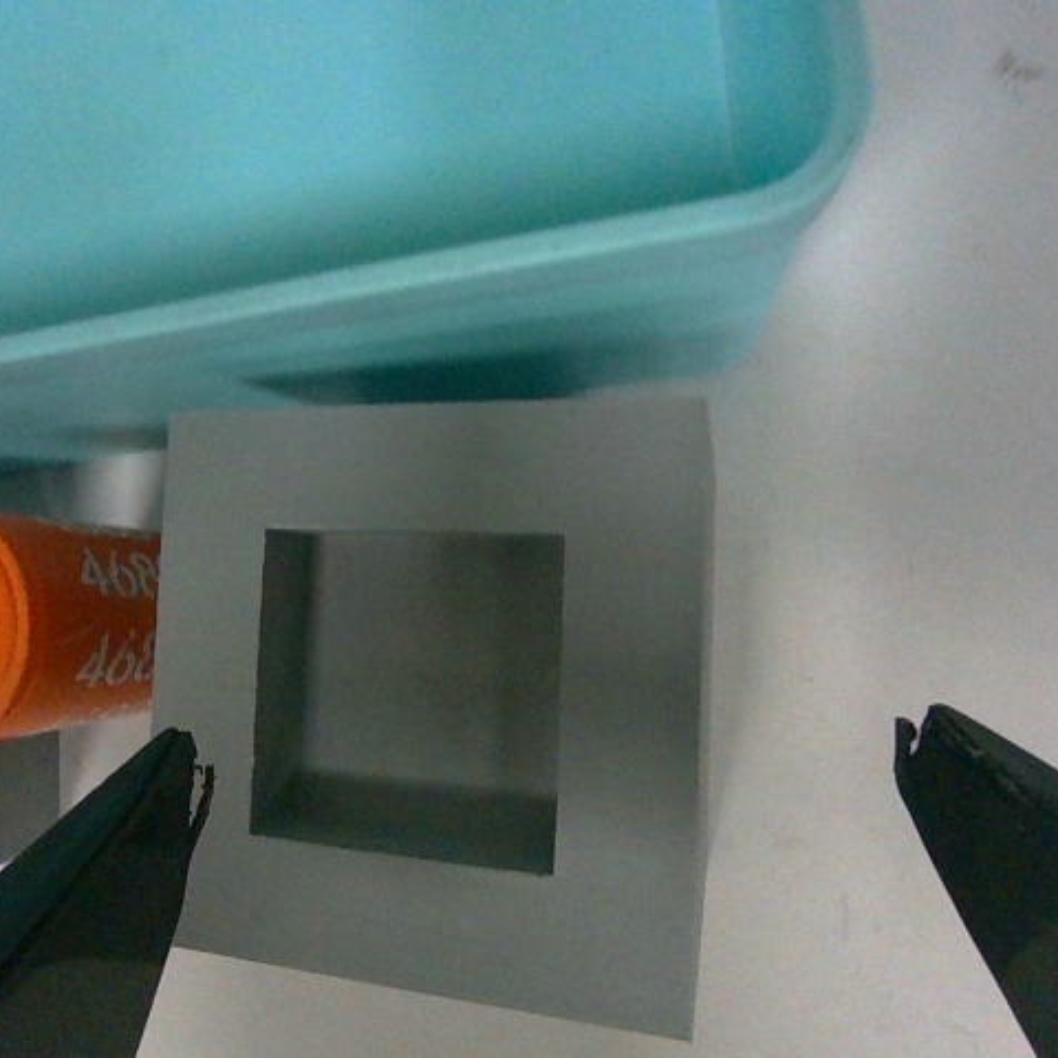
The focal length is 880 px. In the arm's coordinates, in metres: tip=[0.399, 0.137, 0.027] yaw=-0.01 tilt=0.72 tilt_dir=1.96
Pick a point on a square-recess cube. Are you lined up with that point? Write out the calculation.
Square-recess cube: pixel (642, 574)
Spot straight below the gripper: (562, 719)
Error right in the image ≈ 0.012 m
Error up in the image ≈ 0.021 m
Image right, in the arm's axes = (cos(yaw), sin(yaw)) = (cos(-0.01), sin(-0.01)) = (1.000, -0.010)
Image up, in the arm's axes = (-sin(yaw), cos(yaw)) = (0.010, 1.000)
Move = error right × image right + error up × image up = 0.012 × (1.000, -0.010) + 0.021 × (0.010, 1.000) = (0.012, 0.021) m
Goal = tip + move = (0.399, 0.137) + (0.012, 0.021) = (0.411, 0.158) m
Length of the move = √(0.012² + 0.021²) = 0.024 m
Lined up (within 0.02 m)? 0.024 ≥ 0.02, so no
